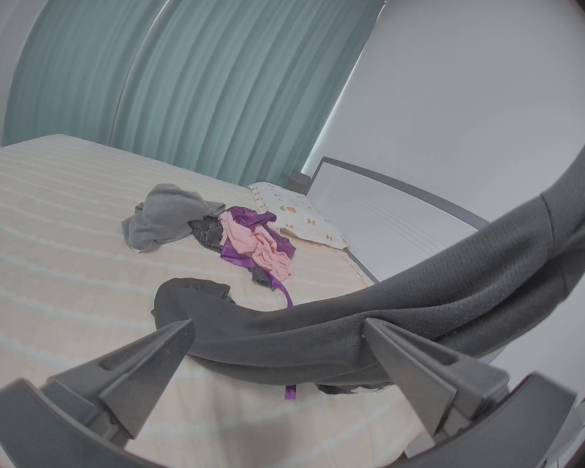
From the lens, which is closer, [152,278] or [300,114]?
[152,278]

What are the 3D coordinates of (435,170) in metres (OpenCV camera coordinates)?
(0.597, -0.258, 0.638)

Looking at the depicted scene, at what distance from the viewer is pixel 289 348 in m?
0.108

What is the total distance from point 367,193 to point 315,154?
0.819 metres

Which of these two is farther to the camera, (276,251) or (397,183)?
(397,183)

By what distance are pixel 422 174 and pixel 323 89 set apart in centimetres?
128.8

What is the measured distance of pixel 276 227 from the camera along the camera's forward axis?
2.512 feet

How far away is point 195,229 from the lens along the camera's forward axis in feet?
1.629

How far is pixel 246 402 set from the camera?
0.200 m

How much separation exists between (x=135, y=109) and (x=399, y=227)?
1.936 metres

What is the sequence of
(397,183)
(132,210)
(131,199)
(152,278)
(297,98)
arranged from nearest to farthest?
1. (152,278)
2. (132,210)
3. (131,199)
4. (397,183)
5. (297,98)

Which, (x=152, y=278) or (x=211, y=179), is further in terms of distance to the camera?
(x=211, y=179)

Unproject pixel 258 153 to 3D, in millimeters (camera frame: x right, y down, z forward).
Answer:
(-292, -713, 1546)

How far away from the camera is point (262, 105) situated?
132.7 centimetres

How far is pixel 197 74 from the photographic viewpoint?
102.6 centimetres

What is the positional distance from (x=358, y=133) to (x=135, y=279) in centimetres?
136.4

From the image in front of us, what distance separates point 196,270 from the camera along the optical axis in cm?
38.4

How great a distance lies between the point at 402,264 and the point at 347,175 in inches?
25.96

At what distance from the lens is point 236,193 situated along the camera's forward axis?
3.477ft

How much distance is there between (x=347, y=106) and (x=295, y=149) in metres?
0.595

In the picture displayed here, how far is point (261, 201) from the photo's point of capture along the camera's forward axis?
41.12 inches

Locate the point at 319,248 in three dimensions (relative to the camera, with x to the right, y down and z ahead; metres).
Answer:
(0.129, 0.067, 0.876)

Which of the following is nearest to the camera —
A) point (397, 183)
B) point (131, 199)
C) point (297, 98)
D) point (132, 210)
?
point (132, 210)
